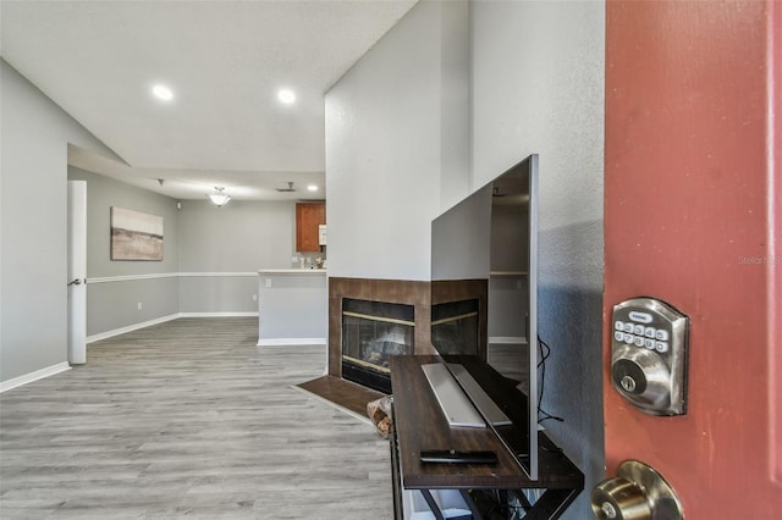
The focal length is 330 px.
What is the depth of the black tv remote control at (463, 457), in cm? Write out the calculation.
Edge pixels: (419, 456), (497, 457)
Real span parallel to the image plane ≈ 20.1 cm
Span in the image = √((497 - 419)² + (457 - 456)²) = 78 px
Distance from the camera = focal length × real span / span in the image = 330 × 20.1 / 78 = 85.0 cm
